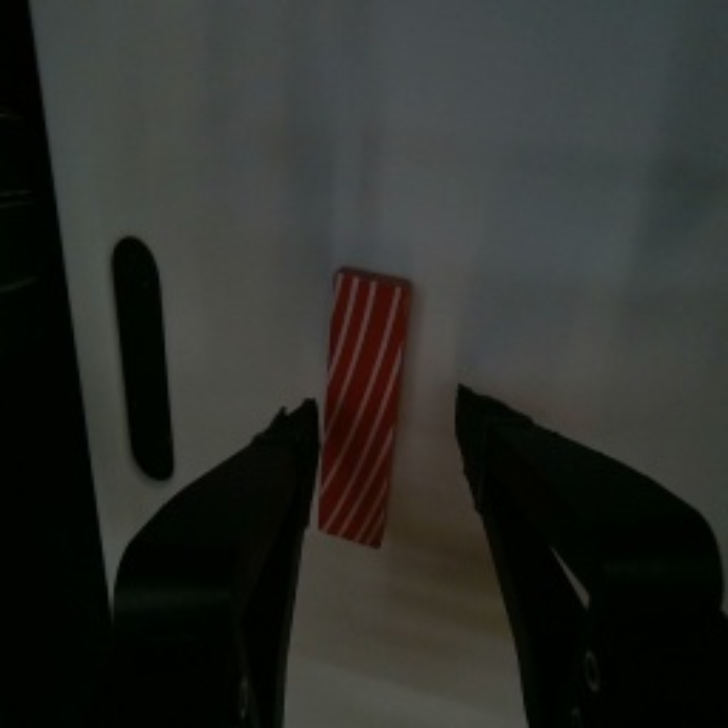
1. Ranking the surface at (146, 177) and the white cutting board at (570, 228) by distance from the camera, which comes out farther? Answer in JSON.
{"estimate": "surface at (146, 177)"}
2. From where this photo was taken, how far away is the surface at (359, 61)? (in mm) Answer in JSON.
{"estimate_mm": 128}
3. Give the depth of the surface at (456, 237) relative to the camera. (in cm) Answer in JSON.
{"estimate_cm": 13.5}
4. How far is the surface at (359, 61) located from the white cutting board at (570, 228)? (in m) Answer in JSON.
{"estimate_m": 0.071}
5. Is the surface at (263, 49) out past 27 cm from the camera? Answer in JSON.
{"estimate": false}
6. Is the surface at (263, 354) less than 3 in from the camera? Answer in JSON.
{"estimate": false}
